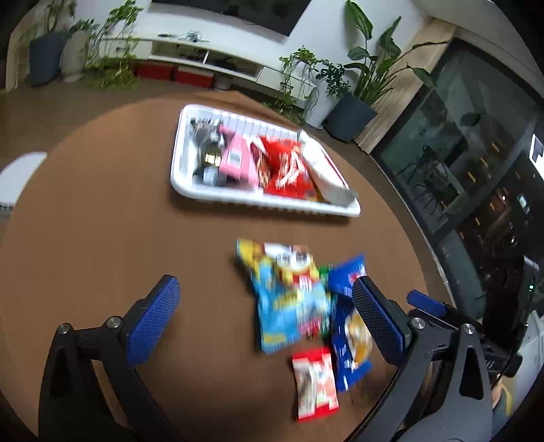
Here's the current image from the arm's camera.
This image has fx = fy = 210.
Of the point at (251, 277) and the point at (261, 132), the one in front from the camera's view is the point at (251, 277).
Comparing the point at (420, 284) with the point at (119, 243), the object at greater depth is the point at (420, 284).
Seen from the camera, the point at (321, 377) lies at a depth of 15.9 cm.
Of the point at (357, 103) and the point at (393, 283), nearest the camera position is the point at (393, 283).
